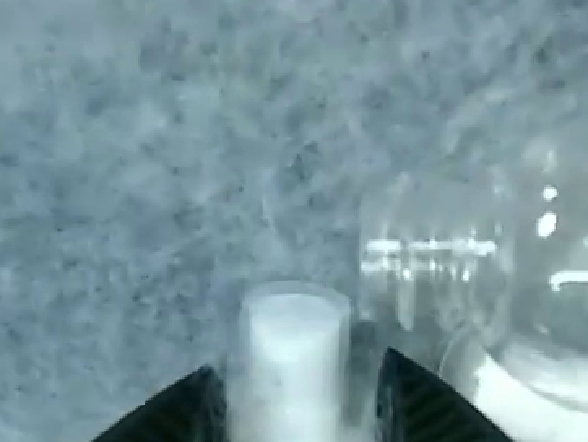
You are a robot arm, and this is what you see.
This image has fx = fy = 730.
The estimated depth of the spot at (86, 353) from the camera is 12.7 centimeters.
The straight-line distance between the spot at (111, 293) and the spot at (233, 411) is 2.9 centimeters.
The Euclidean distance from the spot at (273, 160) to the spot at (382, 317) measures 3.2 centimeters.
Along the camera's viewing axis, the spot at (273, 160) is 11.6 centimeters out.
